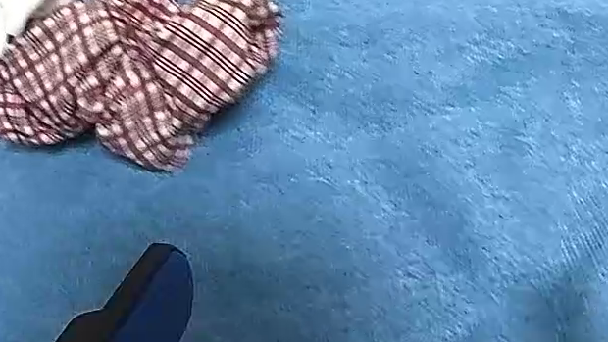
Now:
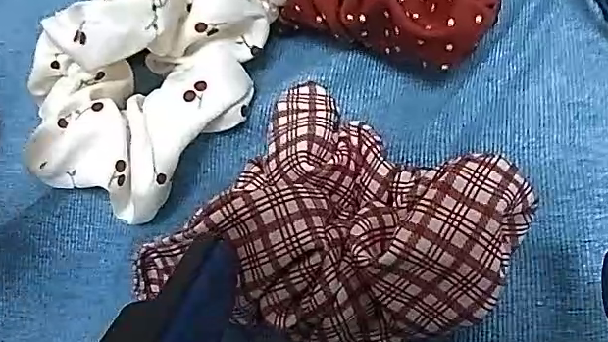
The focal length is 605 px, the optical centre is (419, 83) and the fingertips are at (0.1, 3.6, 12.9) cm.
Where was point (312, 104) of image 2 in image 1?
out of view
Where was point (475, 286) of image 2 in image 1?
[227, 60]
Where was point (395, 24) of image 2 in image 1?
out of view
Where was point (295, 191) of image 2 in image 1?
[105, 8]
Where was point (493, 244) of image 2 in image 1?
[239, 29]
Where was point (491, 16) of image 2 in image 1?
out of view
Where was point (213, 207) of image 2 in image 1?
[46, 23]
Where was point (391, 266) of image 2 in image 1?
[167, 41]
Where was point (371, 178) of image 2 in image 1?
[163, 13]
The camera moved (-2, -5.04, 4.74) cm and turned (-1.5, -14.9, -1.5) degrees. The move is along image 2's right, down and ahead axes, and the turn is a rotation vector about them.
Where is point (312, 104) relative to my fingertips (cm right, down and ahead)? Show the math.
Match in image 1: out of view, so can't triangulate
Estimated depth ≈ 15.1 cm
Right of the camera = (x - centre x) · depth / focal length = (312 - 419) · 15.1 / 605 = -2.7 cm
Down from the camera = (y - centre y) · depth / focal length = (104 - 83) · 15.1 / 605 = 0.5 cm
Offset = (right, down, depth) - fingertips = (-2.7, 0.5, 15.1) - (0.1, 3.6, 12.9) = (-2.8, -3.1, 2.2) cm
Is that point where the fingertips would close? no
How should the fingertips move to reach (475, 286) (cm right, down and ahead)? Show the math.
Match in image 1: (227, 60)
Lens distortion: small
With the camera's turn undone = (227, 60) rotated by (1.5, 14.9, 1.5) degrees = (391, 43)
Parallax in y = 43 - 286 = -243 px
Pixels from centre = 43 - 83 = -40 px
Depth = (focal length · move down - pixels from centre · move ahead) / parallax = (605 · (-5.04) - (-40) · 4.74) / (-243) = (-3049.2 - (-189.6)) / (-243) = -2859.6 / (-243) = 11.8 cm
Right of the camera = (x - centre x) · depth / focal length = (475 - 419) · 11.8 / 605 = 1.1 cm
Down from the camera = (y - centre y) · depth / focal length = (286 - 83) · 11.8 / 605 = 4.0 cm
Offset = (right, down, depth) - fingertips = (1.1, 4.0, 11.8) - (0.1, 3.6, 12.9) = (1.0, 0.4, -1.1) cm
Is that point where the fingertips would close? yes
